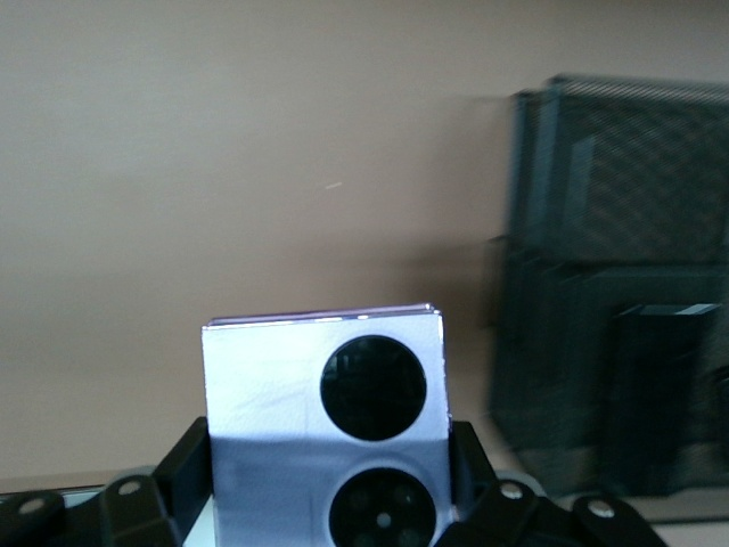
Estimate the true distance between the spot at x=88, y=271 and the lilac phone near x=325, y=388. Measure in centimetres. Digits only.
35.9
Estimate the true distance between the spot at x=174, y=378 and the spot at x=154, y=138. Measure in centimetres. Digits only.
22.5
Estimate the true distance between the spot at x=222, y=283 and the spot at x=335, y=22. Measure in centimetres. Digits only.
25.2
